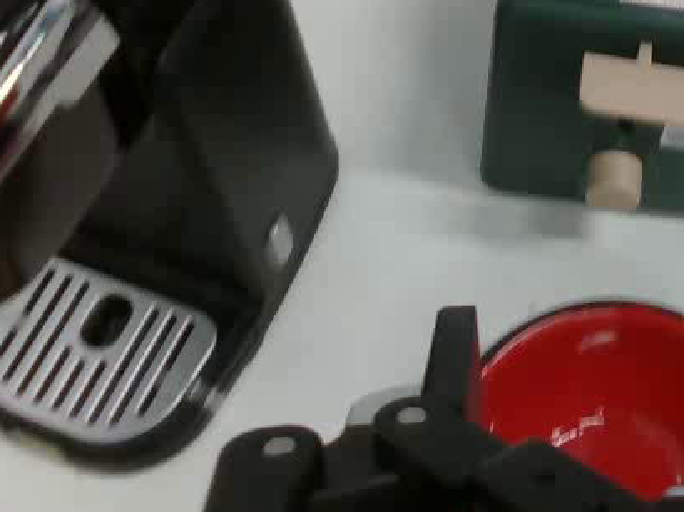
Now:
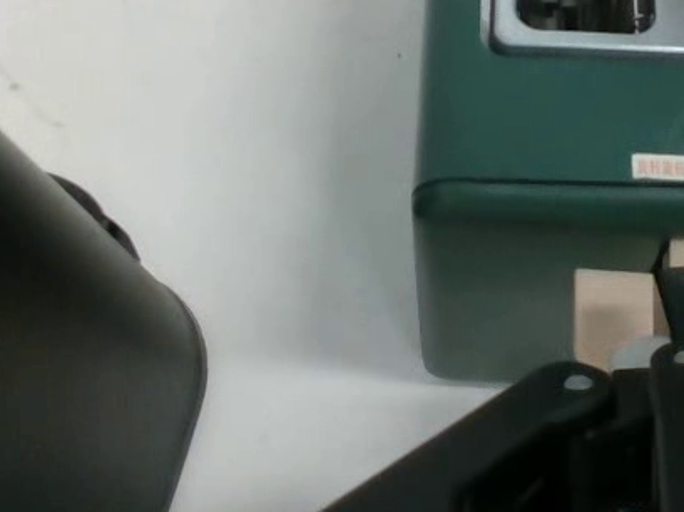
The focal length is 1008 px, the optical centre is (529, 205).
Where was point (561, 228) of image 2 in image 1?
[578, 27]
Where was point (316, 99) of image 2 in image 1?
[419, 12]
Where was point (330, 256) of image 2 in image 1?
[421, 110]
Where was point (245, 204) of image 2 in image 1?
[366, 73]
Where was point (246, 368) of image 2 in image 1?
[362, 172]
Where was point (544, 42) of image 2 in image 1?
out of view
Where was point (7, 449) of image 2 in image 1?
[256, 128]
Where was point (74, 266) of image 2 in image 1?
[294, 43]
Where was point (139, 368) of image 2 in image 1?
[310, 132]
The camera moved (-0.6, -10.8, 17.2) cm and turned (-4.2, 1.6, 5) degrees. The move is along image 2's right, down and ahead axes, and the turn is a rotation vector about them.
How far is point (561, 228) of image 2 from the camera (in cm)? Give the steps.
Same point in image 1: (578, 27)
Lens distortion: small
With the camera's turn undone = (578, 27) rotated by (4.2, -1.6, -5) degrees = (531, -53)
Disparity in y = -53 - 228 = -281 px
Pixels from centre = -53 - 205 = -258 px
Depth = (focal length · move down - pixels from centre · move ahead) / disparity = (1008 · (-10.8) - (-258) · 17.2) / (-281) = (-10886.4 - (-4437.6)) / (-281) = -6448.8 / (-281) = 22.9 cm
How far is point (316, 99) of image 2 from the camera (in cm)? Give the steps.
Same point in image 1: (419, 12)
Lens distortion: small
With the camera's turn undone = (419, 12) rotated by (4.2, -1.6, -5) degrees = (368, -55)
Disparity in y = -55 - 99 = -154 px
Pixels from centre = -55 - 205 = -260 px
Depth = (focal length · move down - pixels from centre · move ahead) / disparity = (1008 · (-10.8) - (-260) · 17.2) / (-154) = (-10886.4 - (-4472)) / (-154) = -6414.4 / (-154) = 41.7 cm
